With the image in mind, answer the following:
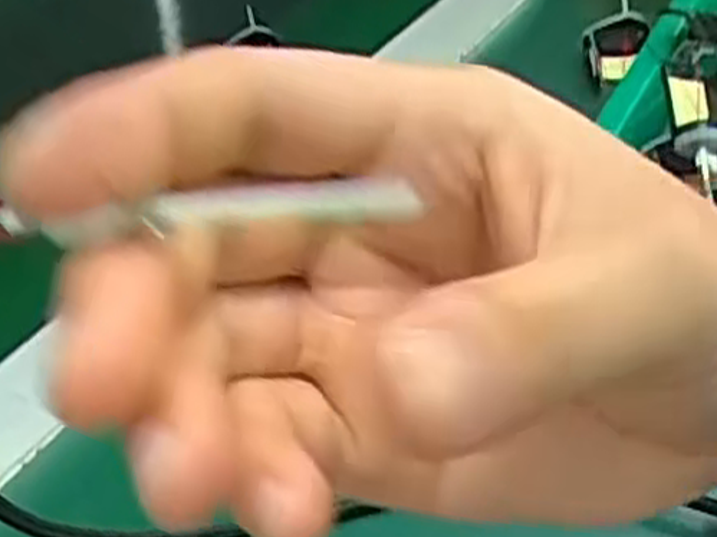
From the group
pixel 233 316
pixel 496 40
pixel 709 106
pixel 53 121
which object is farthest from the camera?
pixel 496 40

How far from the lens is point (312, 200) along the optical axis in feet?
0.41

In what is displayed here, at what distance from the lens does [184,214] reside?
0.13 meters

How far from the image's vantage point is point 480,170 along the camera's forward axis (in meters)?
0.17

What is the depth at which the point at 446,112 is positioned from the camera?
163 millimetres

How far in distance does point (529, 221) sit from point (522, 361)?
40mm

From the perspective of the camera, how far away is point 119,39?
48.94 inches

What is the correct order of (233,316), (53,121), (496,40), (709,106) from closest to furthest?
1. (53,121)
2. (233,316)
3. (709,106)
4. (496,40)

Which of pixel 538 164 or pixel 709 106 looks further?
pixel 709 106

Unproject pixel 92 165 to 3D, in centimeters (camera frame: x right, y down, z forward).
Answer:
(-3.2, -1.2, 12.8)

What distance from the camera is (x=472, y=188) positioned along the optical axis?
6.56 inches

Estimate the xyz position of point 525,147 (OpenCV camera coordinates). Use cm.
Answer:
(2.5, -1.9, 16.5)

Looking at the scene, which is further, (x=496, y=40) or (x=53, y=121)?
(x=496, y=40)

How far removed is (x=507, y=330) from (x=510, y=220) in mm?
38

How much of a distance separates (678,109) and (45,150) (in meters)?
0.45

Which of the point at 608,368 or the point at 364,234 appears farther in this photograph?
the point at 364,234

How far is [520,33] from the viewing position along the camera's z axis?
615 mm

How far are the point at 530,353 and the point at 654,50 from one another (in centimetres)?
45.5

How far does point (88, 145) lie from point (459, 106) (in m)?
0.06

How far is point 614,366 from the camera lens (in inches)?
5.69

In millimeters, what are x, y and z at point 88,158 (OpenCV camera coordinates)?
(-33, -13, 128)

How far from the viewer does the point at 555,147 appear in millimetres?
167
